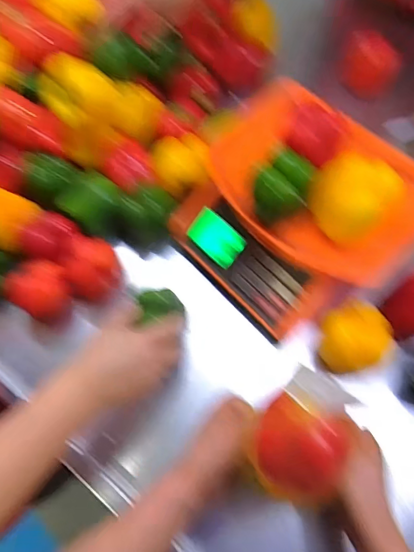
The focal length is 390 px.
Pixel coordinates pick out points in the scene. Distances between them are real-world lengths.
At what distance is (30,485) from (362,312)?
0.407 metres

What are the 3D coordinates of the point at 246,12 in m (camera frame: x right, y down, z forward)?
(0.075, -0.502, 0.735)

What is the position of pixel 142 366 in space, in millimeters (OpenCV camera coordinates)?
(-70, 99, 420)

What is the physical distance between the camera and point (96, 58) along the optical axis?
0.609 metres

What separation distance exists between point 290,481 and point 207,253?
1.113 ft

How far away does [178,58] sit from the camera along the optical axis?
2.208 feet

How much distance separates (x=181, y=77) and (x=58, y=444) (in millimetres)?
611

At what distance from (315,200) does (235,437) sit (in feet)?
0.940

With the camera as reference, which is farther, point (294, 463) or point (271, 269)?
point (271, 269)

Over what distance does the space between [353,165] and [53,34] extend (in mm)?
603

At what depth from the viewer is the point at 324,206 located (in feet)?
1.515

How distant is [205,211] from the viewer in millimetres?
560

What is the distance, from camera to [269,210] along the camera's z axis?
1.520 ft

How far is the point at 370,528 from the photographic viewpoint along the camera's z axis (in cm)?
36.6

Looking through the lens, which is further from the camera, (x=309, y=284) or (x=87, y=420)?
(x=309, y=284)

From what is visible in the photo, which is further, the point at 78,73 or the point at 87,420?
the point at 78,73

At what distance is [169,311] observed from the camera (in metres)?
0.495

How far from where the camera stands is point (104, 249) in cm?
56.2

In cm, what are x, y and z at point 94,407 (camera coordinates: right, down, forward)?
(-11.3, 13.2, 38.8)

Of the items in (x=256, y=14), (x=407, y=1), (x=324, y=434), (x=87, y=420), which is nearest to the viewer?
(x=324, y=434)

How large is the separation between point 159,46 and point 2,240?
405 mm

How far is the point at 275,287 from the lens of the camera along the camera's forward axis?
52.3cm

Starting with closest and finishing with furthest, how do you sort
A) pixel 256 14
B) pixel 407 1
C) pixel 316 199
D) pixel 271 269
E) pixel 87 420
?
pixel 87 420 < pixel 316 199 < pixel 271 269 < pixel 256 14 < pixel 407 1
